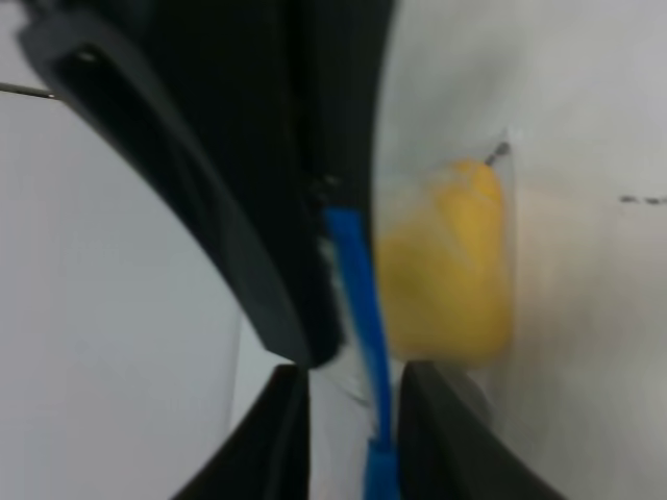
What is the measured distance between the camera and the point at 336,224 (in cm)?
11.6

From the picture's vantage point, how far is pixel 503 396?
0.944 feet

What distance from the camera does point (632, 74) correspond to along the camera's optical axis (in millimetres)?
256

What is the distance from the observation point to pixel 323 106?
0.108 metres

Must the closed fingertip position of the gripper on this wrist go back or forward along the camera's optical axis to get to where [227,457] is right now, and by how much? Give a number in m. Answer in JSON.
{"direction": "back", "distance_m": 0.036}

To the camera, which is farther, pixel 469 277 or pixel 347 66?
pixel 469 277

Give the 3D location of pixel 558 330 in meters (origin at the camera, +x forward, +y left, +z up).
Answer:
(0.269, -0.092, -0.032)

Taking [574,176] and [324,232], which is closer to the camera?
[324,232]

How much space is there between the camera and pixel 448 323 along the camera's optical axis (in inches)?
10.32

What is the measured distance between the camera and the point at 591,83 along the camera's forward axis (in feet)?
0.890

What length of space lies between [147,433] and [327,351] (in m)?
0.473

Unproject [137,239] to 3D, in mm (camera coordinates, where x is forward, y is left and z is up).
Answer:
(538, 171, 13)

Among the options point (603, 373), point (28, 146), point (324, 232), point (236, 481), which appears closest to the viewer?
point (236, 481)

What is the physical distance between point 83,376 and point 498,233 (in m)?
0.386

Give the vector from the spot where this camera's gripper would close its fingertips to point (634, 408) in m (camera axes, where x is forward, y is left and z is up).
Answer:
(0.115, -0.107, -0.028)

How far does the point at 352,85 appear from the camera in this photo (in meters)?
0.109

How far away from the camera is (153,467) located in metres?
0.555

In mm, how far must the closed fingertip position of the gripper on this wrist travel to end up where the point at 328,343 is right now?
14

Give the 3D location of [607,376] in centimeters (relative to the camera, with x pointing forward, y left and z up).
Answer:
(24.8, -10.4, -4.8)

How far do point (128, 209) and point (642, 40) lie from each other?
41.0cm

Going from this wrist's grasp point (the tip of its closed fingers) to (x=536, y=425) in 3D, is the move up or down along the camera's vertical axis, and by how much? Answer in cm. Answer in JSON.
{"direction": "down", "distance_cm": 4.3}

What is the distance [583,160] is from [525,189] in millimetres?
30

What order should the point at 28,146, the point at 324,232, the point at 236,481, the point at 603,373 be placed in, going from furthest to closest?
1. the point at 28,146
2. the point at 603,373
3. the point at 324,232
4. the point at 236,481

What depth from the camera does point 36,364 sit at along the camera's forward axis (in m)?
0.497

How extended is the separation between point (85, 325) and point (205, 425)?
14.6 centimetres

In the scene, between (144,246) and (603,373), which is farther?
(144,246)

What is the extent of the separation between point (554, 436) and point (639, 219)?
95mm
